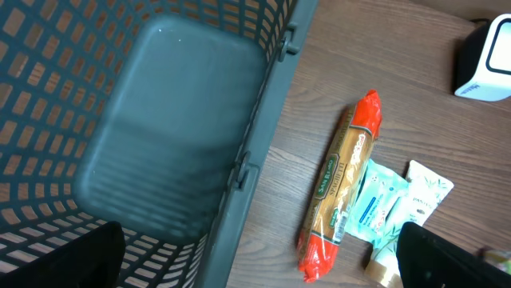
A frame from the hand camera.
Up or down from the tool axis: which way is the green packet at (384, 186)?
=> Shift down.
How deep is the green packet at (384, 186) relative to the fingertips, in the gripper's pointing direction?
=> 280 millimetres.
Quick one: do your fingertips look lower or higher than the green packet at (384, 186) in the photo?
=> The fingertips are lower in the photo.
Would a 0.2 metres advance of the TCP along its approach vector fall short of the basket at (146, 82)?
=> Yes
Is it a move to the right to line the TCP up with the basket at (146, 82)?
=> No
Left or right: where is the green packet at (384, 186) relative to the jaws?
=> Pretty sure it's right.
